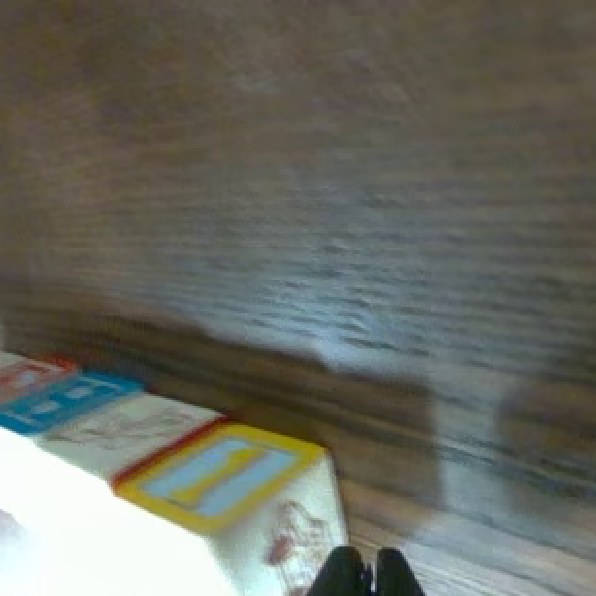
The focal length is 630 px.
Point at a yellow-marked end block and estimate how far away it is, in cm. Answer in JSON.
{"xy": [202, 486], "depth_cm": 11.1}
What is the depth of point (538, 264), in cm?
8.0
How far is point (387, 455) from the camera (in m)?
0.11
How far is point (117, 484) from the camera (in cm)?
11.3
